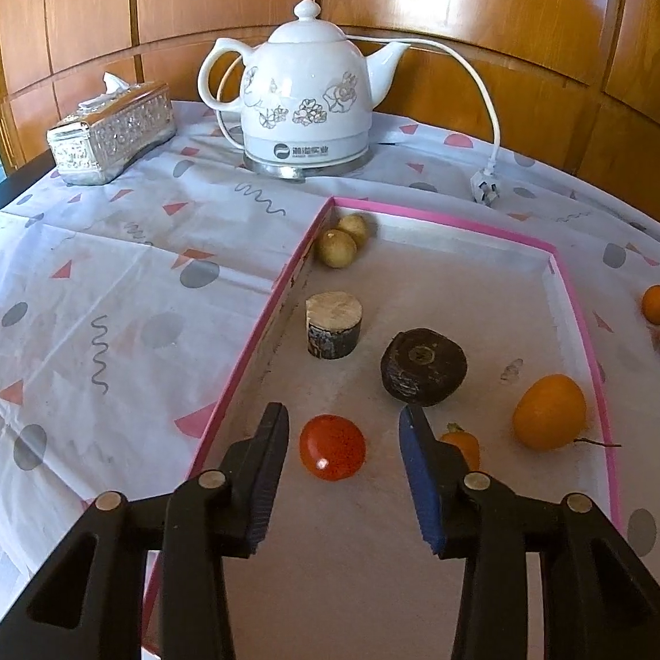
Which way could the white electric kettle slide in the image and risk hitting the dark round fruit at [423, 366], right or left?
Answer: right
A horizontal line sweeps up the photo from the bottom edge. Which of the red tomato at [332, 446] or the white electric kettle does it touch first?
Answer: the red tomato
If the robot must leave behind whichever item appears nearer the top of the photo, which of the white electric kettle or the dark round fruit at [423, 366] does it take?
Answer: the dark round fruit
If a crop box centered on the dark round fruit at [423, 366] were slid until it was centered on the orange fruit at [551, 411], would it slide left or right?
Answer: right
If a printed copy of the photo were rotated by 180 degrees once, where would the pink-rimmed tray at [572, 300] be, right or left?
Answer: left
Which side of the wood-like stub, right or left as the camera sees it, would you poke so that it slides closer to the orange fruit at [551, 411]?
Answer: left
